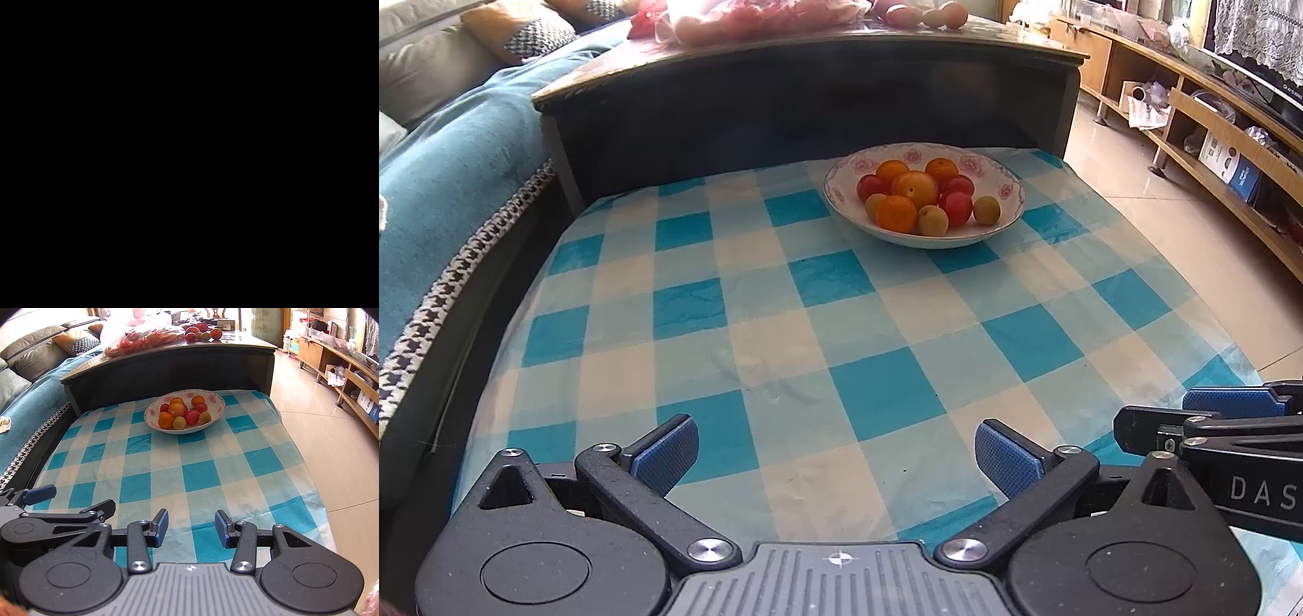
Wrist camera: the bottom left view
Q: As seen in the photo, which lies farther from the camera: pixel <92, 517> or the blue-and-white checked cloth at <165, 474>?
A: the blue-and-white checked cloth at <165, 474>
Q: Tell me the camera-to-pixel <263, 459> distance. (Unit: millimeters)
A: roughly 288 mm
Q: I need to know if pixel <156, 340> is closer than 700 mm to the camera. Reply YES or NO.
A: YES
